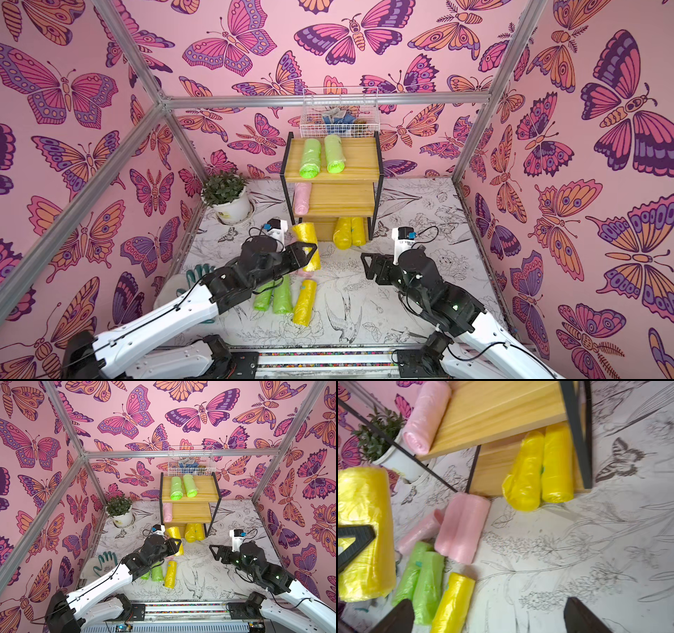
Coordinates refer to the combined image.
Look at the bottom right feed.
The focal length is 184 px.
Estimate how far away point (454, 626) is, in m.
0.326
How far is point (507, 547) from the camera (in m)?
0.371
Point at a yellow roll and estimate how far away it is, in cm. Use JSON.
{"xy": [449, 616], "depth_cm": 32.7}
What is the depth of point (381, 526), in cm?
20.2
